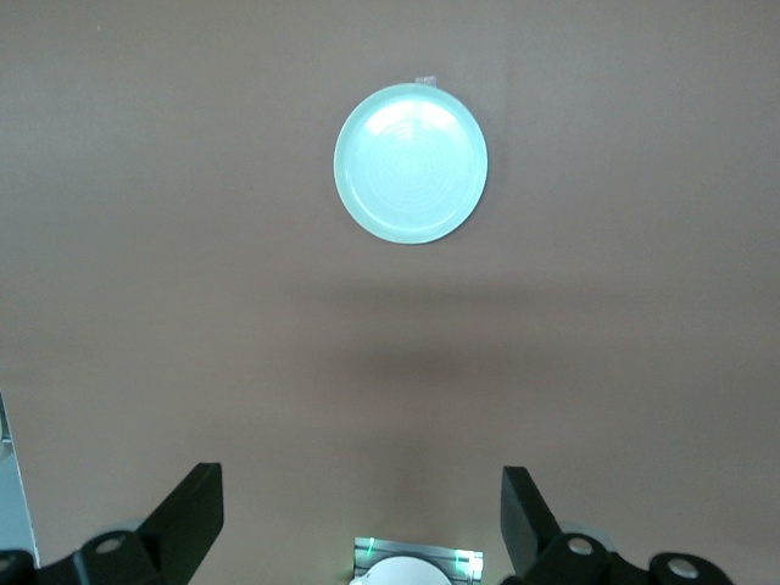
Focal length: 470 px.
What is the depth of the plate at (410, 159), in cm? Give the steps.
Physical span ≈ 18.9 cm
Edge pixels: (410, 83), (410, 243)
Span in pixels = 243 - 83 = 160 px
Distance = focal length · physical span / span in pixels = 470 · 18.9 / 160 = 55.5 cm
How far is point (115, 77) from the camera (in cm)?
60.3
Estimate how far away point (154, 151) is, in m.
0.624
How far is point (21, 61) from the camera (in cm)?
61.6
